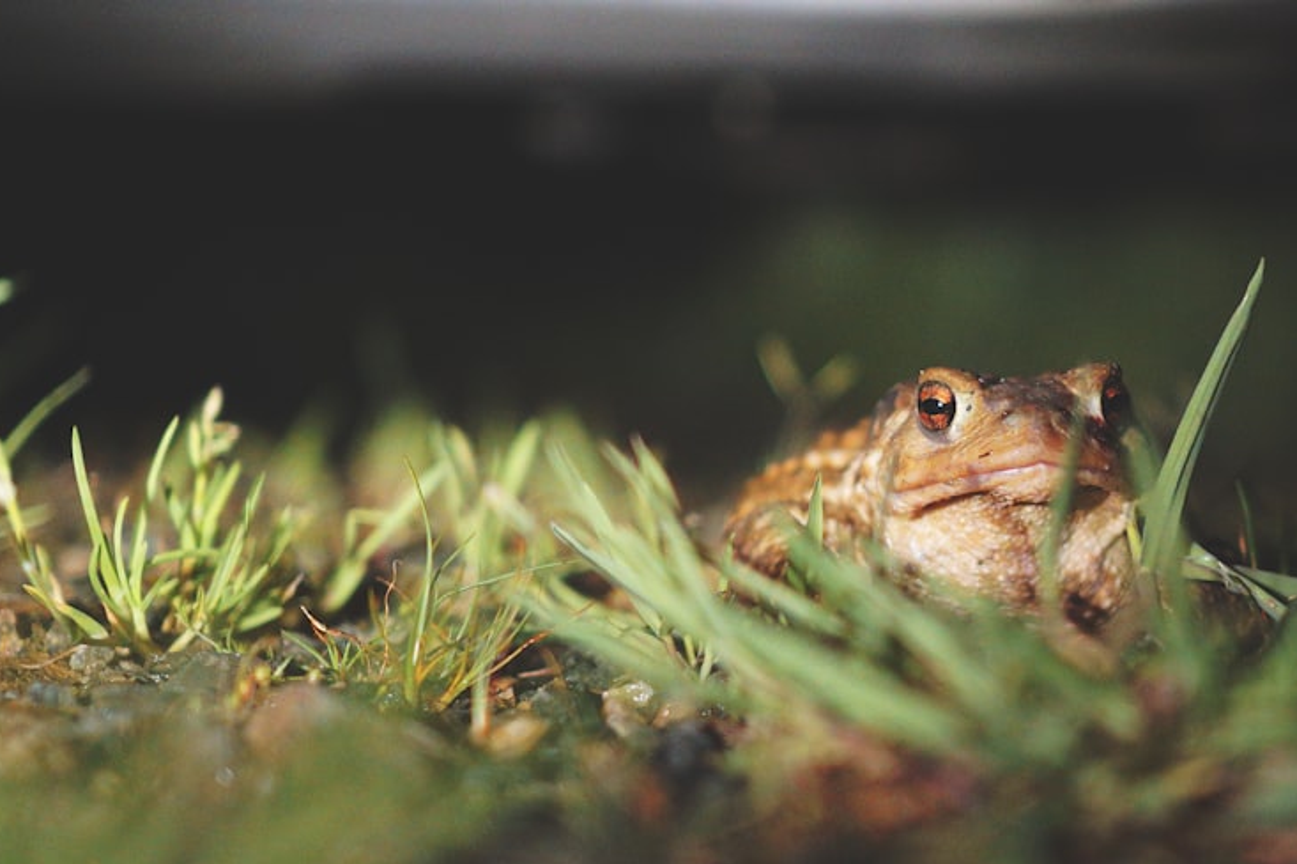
(1) Length of the straight line joining the grass clump at x=195, y=556 and the green grass blade at x=1188, y=445? In meters, please.
Solution: 0.124 meters
(2) More than 0.074 meters wide: is that true of the grass clump at x=195, y=556?
Solution: no
